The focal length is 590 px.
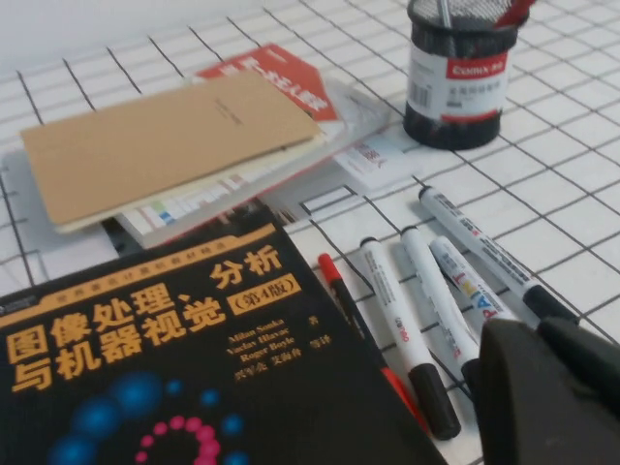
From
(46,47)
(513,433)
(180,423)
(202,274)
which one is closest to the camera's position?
(513,433)

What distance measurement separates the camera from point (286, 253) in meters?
0.353

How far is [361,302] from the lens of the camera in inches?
14.47

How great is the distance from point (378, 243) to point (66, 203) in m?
0.215

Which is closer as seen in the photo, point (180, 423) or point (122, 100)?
point (180, 423)

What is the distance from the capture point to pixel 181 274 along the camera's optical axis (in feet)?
1.134

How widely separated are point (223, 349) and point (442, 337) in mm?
129

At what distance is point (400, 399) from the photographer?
0.917 ft

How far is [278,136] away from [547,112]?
0.244 m

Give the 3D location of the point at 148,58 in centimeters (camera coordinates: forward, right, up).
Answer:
(61.0, -16.0, 18.8)

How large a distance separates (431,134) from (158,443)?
32.2 cm

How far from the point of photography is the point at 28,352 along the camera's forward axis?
0.309 m

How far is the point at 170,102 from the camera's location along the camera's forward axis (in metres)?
0.499

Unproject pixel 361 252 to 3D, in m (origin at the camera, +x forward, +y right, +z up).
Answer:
(0.385, 0.038, -0.008)

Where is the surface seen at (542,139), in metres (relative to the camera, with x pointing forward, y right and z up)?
(0.487, 0.197, 0.082)

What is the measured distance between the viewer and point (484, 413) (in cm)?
11.2

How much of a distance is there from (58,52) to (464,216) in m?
0.455

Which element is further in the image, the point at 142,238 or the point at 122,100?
the point at 122,100

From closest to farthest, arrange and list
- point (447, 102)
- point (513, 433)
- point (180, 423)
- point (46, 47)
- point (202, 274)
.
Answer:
point (513, 433) < point (180, 423) < point (202, 274) < point (447, 102) < point (46, 47)

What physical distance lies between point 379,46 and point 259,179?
0.268 m

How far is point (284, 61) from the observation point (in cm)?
55.9

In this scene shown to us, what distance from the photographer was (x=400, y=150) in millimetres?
484

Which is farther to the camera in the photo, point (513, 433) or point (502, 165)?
point (502, 165)
